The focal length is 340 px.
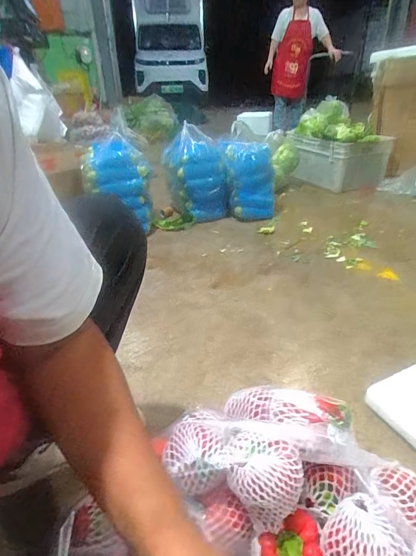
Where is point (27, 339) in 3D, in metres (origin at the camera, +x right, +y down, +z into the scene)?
(-0.169, 0.057, 0.323)

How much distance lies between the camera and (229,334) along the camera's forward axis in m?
0.950

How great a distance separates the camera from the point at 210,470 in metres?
0.471

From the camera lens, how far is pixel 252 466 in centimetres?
44.7

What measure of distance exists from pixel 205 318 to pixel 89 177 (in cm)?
74.4

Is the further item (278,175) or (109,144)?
(278,175)

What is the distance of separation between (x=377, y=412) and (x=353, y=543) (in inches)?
12.90

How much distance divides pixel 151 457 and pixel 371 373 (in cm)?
65.3

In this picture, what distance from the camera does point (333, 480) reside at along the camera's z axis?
50.5 cm

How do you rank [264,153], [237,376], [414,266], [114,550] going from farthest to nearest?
1. [264,153]
2. [414,266]
3. [237,376]
4. [114,550]

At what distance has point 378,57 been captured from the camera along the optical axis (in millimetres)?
1681

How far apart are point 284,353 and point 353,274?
19.62 inches

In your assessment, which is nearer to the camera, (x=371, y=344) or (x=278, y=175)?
(x=371, y=344)

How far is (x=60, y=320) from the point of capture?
0.330 meters

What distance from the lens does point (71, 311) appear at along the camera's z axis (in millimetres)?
339

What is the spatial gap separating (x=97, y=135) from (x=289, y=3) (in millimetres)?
1546

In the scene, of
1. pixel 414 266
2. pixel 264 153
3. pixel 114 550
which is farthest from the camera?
pixel 264 153

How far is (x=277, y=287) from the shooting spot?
3.739 ft

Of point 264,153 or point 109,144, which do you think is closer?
point 109,144

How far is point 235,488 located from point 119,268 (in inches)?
13.58

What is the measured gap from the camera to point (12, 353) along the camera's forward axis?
14.00 inches

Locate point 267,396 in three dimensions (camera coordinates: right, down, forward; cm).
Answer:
(9.9, 19.6, 56.8)

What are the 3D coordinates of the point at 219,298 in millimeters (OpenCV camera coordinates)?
(39, 65, 1104)
